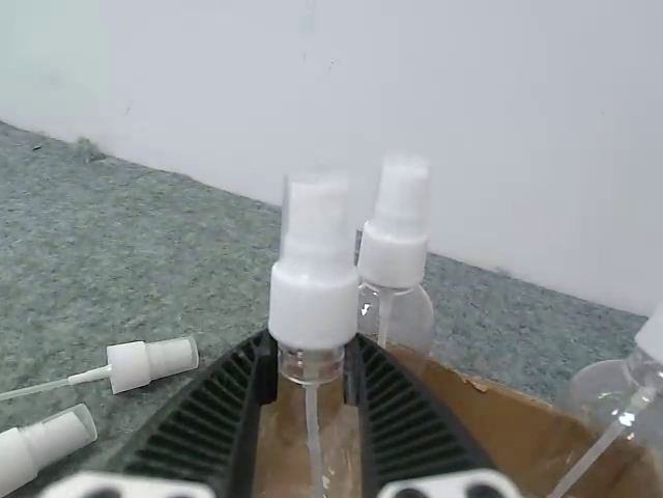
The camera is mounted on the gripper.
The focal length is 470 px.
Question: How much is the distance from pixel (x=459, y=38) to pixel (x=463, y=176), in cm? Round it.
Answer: around 10 centimeters

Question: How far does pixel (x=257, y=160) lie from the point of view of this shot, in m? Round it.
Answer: around 0.42 meters

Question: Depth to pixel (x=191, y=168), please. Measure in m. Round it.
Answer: around 0.45 meters

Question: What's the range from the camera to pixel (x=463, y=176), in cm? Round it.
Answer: around 36 centimeters

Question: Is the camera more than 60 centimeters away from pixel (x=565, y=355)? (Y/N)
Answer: N

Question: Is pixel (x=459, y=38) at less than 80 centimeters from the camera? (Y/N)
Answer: Y

